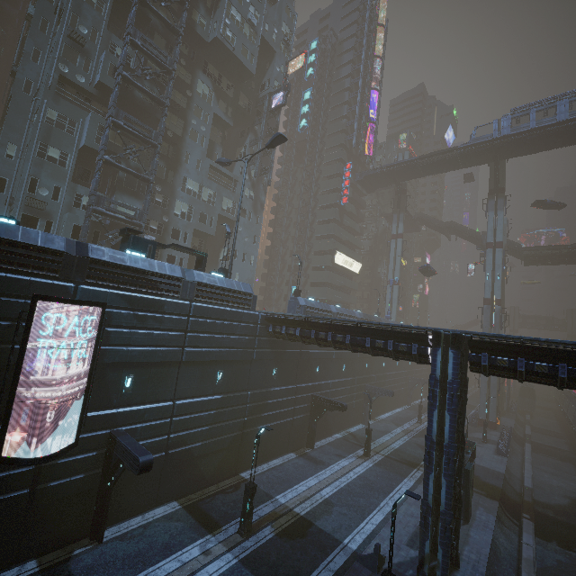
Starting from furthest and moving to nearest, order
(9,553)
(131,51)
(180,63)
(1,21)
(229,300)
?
(1,21)
(180,63)
(131,51)
(229,300)
(9,553)

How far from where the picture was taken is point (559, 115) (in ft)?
125

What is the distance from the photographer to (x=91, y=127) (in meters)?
24.5

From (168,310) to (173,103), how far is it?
26425 mm

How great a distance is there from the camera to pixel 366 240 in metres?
73.1

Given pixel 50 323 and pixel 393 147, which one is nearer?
pixel 50 323

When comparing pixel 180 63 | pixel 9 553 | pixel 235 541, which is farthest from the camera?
pixel 180 63

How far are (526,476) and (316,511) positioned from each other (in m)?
24.1

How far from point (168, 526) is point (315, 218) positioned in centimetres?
4964

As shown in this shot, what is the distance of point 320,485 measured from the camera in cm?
2111

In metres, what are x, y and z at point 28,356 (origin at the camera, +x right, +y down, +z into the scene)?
(-10.90, 2.89, 12.09)

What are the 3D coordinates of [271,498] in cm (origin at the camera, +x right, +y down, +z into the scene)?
(-109, 1377, 1888)

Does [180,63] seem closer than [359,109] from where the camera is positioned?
Yes

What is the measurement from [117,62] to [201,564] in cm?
3718

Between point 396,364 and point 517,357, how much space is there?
3519cm

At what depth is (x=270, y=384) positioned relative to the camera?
78.2 feet

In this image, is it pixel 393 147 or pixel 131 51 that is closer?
pixel 131 51

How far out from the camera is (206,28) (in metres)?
32.9

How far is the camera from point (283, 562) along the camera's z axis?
14.0 meters

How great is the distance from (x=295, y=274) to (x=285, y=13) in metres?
39.2

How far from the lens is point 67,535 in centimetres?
1341

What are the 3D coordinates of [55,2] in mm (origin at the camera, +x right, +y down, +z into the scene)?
(-21054, -25859, 26062)

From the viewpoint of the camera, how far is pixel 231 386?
20.7 metres
